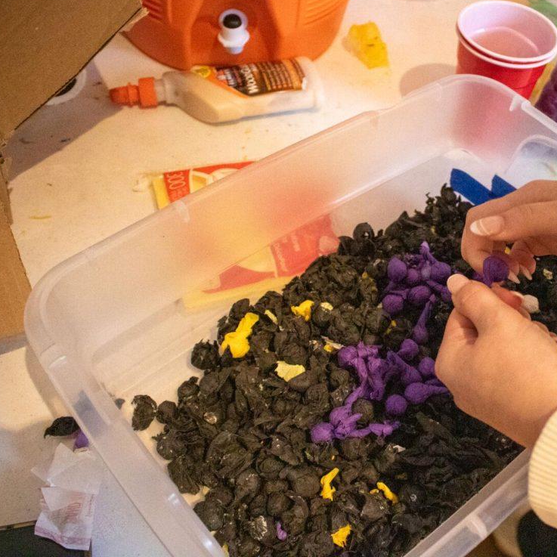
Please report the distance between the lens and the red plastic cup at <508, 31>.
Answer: ~77.5 cm
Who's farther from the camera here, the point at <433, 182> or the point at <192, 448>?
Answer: The point at <433, 182>
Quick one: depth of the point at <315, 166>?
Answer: ~69.2 cm
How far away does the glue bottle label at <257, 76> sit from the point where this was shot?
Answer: ~76.3 cm
